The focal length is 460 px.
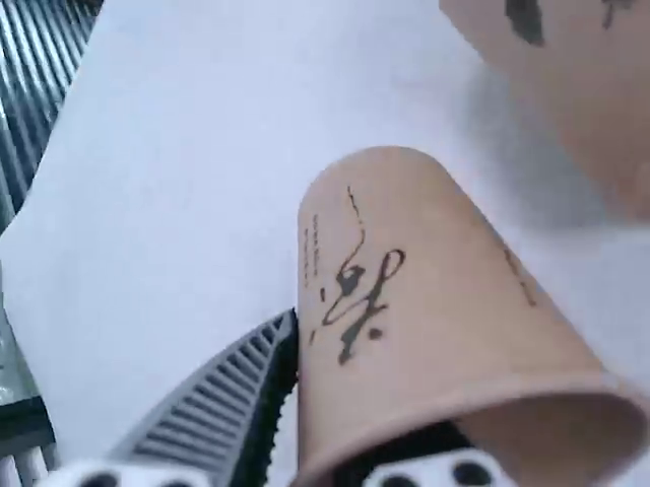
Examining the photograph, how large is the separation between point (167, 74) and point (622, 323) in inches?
9.39

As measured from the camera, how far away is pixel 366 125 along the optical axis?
187 mm

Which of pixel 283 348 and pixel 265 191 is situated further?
pixel 265 191

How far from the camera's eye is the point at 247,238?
0.761ft

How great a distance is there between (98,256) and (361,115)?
21.3 centimetres

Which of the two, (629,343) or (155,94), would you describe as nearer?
(629,343)

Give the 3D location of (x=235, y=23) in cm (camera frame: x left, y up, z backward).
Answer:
(3.9, 10.4, -22.5)

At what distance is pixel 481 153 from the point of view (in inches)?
6.37

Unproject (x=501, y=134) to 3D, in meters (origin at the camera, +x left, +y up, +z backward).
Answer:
(-0.063, 0.035, -0.158)

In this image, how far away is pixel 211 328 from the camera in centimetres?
25.3

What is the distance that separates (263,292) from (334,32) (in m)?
0.122

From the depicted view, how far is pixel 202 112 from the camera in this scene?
0.796 feet

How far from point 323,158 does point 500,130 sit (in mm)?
73

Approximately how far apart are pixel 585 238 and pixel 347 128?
9.7 centimetres

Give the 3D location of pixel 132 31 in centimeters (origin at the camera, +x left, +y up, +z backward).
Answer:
(10.5, 11.9, -26.8)

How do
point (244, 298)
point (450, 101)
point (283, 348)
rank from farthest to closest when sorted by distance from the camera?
point (244, 298), point (450, 101), point (283, 348)

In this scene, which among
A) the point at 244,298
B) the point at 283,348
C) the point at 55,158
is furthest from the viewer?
the point at 55,158

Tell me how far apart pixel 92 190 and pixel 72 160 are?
3.0cm

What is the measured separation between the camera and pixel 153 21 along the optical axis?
257 mm

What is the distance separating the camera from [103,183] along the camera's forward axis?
11.72 inches

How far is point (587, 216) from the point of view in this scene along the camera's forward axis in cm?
14.6

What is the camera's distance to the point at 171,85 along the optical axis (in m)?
0.254

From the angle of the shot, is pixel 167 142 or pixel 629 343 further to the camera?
pixel 167 142
